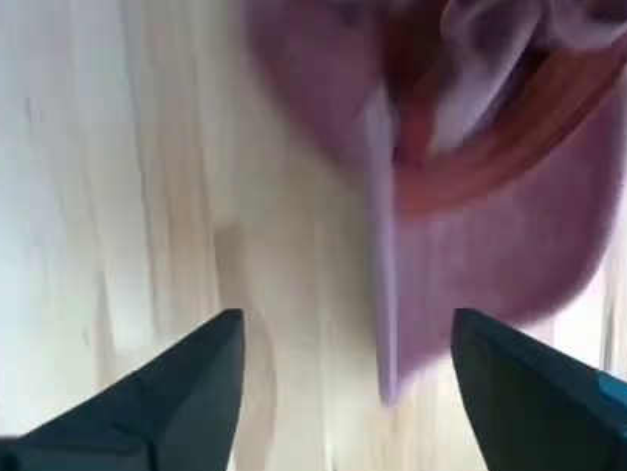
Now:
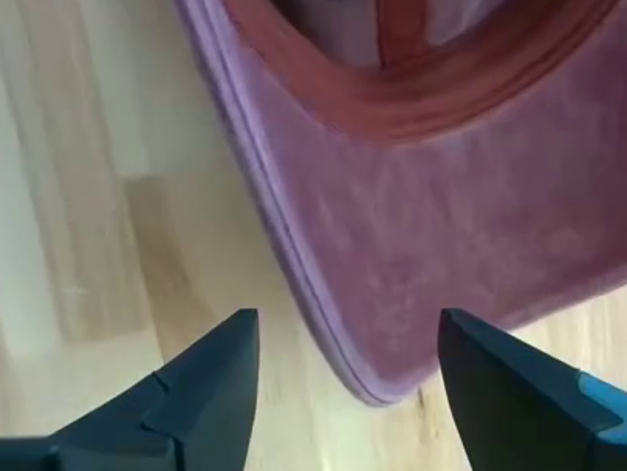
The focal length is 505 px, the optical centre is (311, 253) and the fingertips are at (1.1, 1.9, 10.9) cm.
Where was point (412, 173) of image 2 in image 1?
[419, 239]
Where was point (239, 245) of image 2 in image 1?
[289, 270]
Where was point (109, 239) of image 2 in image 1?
[198, 265]
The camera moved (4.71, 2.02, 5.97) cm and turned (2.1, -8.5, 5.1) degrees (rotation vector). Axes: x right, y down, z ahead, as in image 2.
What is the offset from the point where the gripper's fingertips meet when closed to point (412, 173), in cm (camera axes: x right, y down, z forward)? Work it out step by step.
In image 1: (419, 239)
Lens distortion: small
With the camera's turn undone = (419, 239) rotated by (-2.1, 8.5, -5.1) degrees = (499, 244)
Disparity in x = 499 - 412 = 87 px
Pixels from centre = 499 - 311 = 188 px
Depth = (focal length * move right - pixels from centre * move ahead) / disparity = (505 * 4.71 - 188 * 5.97) / 87 = (2378.55 - 1122.36) / 87 = 1256.19 / 87 = 14.4 cm
Right of the camera = (x - centre x) * depth / focal length = (412 - 311) * 14.4 / 505 = 2.9 cm
Down from the camera = (y - centre y) * depth / focal length = (173 - 253) * 14.4 / 505 = -2.3 cm
From the fingertips = (right, down, depth) - fingertips = (2.9, -2.3, 14.4) - (1.1, 1.9, 10.9) = (1.8, -4.2, 3.5) cm
Is that point where the fingertips would close? no
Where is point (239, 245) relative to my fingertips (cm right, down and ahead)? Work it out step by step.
In image 1: (289, 270)
Lens distortion: small
With the camera's turn undone = (289, 270) rotated by (-2.1, 8.5, -5.1) degrees = (367, 287)
Disparity in x = 367 - 239 = 128 px
Pixels from centre = 367 - 311 = 56 px
Depth = (focal length * move right - pixels from centre * move ahead) / disparity = (505 * 4.71 - 56 * 5.97) / 128 = (2378.55 - 334.32) / 128 = 2044.23 / 128 = 16.0 cm
Right of the camera = (x - centre x) * depth / focal length = (239 - 311) * 16.0 / 505 = -2.3 cm
Down from the camera = (y - centre y) * depth / focal length = (245 - 253) * 16.0 / 505 = -0.3 cm
From the fingertips = (right, down, depth) - fingertips = (-2.3, -0.3, 16.0) - (1.1, 1.9, 10.9) = (-3.4, -2.2, 5.1) cm
Is that point where the fingertips would close? no
